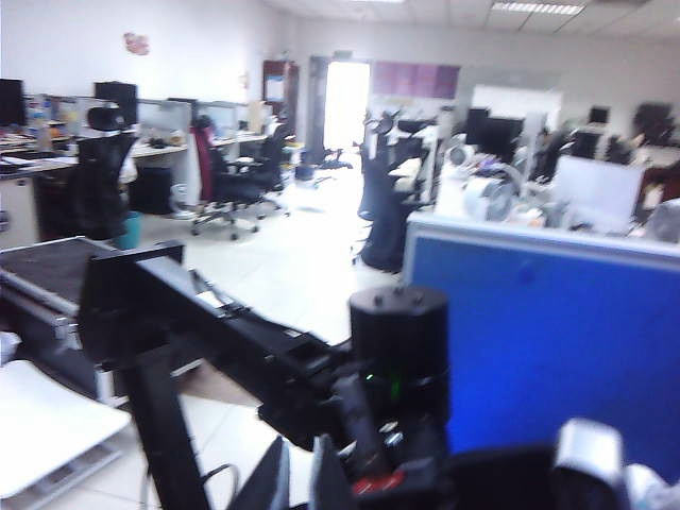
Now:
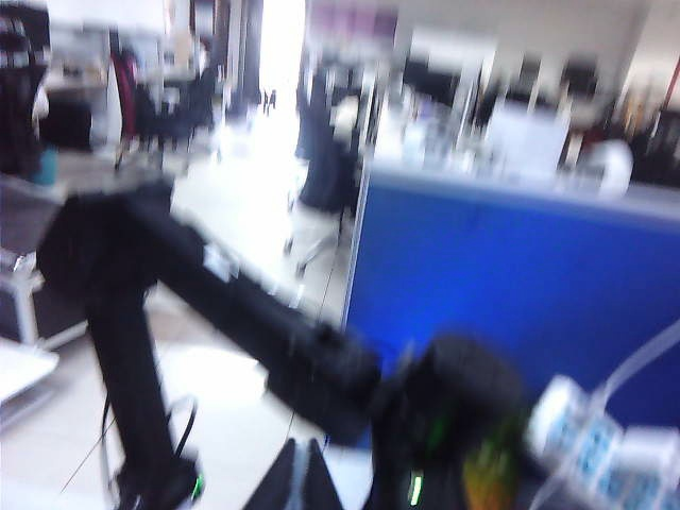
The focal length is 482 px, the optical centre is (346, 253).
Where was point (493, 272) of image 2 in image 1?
[554, 330]
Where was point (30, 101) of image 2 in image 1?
[118, 168]
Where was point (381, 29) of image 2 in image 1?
[443, 86]
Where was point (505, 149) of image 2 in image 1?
[572, 200]
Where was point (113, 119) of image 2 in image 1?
[192, 182]
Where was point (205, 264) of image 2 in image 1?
moved
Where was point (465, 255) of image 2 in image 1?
[522, 311]
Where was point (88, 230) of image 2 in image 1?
moved
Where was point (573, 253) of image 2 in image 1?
[642, 310]
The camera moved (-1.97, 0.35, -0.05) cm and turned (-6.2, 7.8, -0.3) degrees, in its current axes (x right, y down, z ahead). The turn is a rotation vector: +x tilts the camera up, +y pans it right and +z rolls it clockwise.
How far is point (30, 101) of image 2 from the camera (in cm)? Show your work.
Same point in image 1: (118, 168)
Lens distortion: small
With the camera's turn undone = (118, 168) rotated by (6.2, -7.8, 0.3) degrees = (24, 102)
Parallax in x = 24 - 30 = -6 px, too small to triangulate
Estimated depth ≈ 284.2 cm
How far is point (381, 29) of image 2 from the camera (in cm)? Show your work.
Same point in image 1: (443, 86)
Lens distortion: small
With the camera's turn undone = (443, 86) rotated by (6.2, -7.8, 0.3) degrees = (380, 29)
Parallax in x = 380 - 381 = -1 px, too small to triangulate
Estimated depth ≈ 529.1 cm
